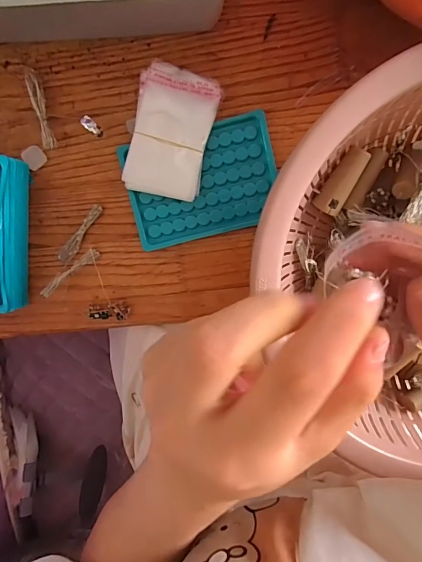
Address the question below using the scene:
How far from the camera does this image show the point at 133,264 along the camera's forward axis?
1.193ft

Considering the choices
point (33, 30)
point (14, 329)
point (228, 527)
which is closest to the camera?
point (228, 527)

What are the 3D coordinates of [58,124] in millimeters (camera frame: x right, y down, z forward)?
(-138, -142, 350)

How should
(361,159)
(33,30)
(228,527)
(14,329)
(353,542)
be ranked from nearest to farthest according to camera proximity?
(353,542)
(228,527)
(361,159)
(33,30)
(14,329)

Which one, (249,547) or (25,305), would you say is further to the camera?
(25,305)

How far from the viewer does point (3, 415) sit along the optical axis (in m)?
0.481

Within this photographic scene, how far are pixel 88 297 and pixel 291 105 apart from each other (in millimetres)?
256

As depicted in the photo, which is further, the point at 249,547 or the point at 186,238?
the point at 186,238

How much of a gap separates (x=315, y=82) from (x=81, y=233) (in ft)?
0.814

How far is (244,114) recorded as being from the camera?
13.29 inches

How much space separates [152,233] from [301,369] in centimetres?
27.1

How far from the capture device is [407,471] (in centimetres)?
25.4

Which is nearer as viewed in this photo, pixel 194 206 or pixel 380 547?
pixel 380 547

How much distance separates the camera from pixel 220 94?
33.5cm

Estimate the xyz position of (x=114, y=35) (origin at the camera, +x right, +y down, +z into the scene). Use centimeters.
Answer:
(-8.3, -21.4, 33.5)

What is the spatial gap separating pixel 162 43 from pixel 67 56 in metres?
0.086

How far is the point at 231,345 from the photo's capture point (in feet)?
0.352

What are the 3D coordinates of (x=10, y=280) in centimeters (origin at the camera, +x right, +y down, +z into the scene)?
(-17.4, -0.1, 33.5)

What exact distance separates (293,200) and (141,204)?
6.56 inches

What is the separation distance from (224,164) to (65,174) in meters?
0.148

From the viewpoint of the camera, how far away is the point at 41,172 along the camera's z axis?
0.360 m

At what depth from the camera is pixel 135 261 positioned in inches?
14.32

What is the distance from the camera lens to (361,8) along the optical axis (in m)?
0.321
